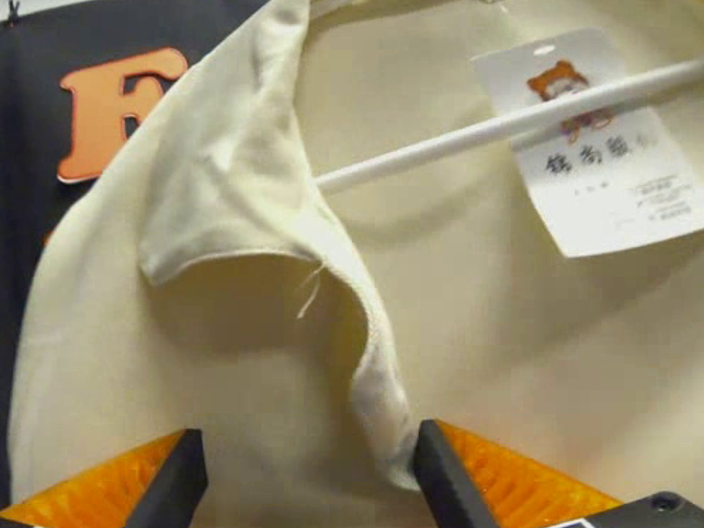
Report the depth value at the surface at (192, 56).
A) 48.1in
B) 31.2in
B) 31.2in
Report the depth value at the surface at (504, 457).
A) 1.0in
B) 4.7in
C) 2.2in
B) 4.7in
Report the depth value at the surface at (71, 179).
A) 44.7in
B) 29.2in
B) 29.2in
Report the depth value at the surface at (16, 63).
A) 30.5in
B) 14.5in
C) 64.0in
A) 30.5in
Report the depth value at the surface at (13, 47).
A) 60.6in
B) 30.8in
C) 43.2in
B) 30.8in
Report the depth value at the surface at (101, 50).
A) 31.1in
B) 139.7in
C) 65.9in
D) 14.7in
A) 31.1in
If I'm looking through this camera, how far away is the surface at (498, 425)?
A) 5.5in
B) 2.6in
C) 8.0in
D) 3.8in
A) 5.5in
